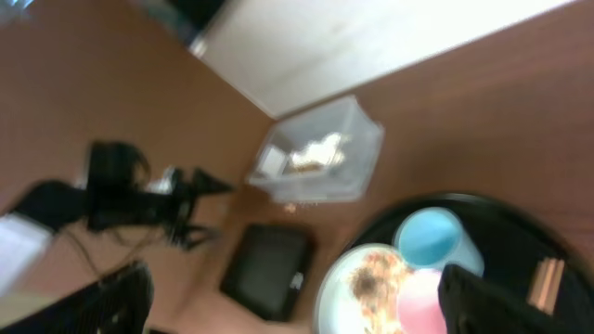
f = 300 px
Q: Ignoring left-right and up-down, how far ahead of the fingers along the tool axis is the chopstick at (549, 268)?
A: 173 mm along the approach axis.
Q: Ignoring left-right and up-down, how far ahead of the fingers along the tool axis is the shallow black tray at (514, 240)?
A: 217 mm along the approach axis.
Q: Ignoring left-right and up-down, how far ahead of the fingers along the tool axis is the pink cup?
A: 166 mm along the approach axis.
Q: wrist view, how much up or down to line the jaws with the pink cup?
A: Should be 205 mm down.
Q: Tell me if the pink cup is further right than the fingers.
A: yes
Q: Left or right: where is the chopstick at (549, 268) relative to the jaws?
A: Looks like right.
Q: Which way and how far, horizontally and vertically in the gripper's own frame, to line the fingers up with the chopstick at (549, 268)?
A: The alignment correction needed for the chopstick at (549, 268) in the gripper's frame is 270 mm right and 159 mm down.
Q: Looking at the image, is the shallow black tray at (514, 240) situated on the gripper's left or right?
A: I'm going with right.
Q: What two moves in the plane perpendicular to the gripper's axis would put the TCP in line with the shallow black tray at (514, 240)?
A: Move the gripper 261 mm right and 157 mm down.
